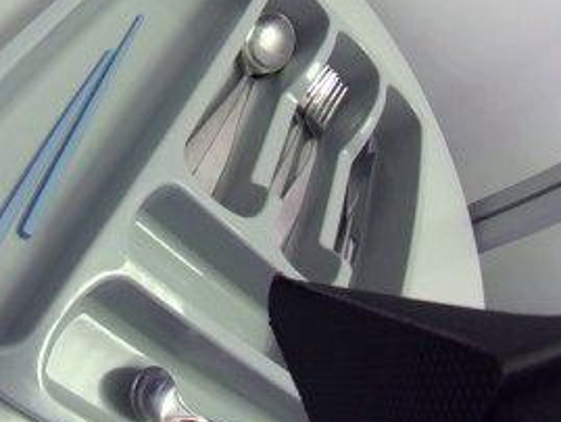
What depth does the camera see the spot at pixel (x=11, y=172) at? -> 197 millimeters
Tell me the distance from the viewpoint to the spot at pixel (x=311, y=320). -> 93 millimeters
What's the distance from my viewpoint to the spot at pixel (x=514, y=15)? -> 619 millimeters
